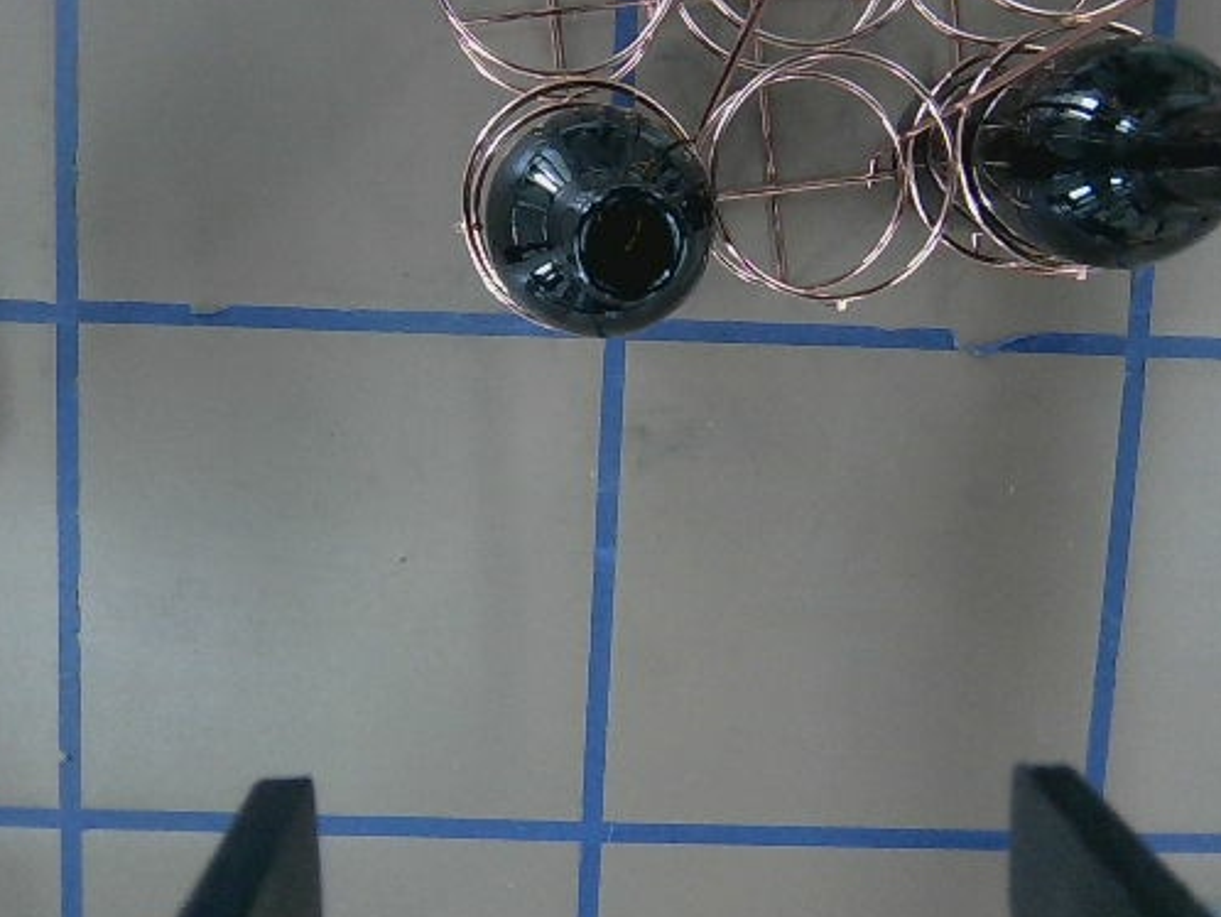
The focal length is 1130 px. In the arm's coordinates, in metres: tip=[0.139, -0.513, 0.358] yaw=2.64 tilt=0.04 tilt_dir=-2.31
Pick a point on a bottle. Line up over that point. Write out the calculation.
Bottle: at (601, 194)
Spot straight below the gripper: (594, 465)
Gap right in the picture ≈ -0.004 m
Gap up in the picture ≈ 0.094 m
Picture right, in the arm's axes = (cos(yaw), sin(yaw)) = (cos(2.64), sin(2.64)) = (-0.877, 0.481)
Picture up, in the arm's axes = (-sin(yaw), cos(yaw)) = (-0.481, -0.877)
Move = gap right × picture right + gap up × picture up = -0.004 × (-0.877, 0.481) + 0.094 × (-0.481, -0.877) = (-0.042, -0.084) m
New position = tip + move = (0.139, -0.513) + (-0.042, -0.084) = (0.097, -0.597) m
Distance to move = √((-0.042)² + (-0.084)²) = 0.094 m
Lined up already (within 0.02 m)? 0.094 ≥ 0.02, so no
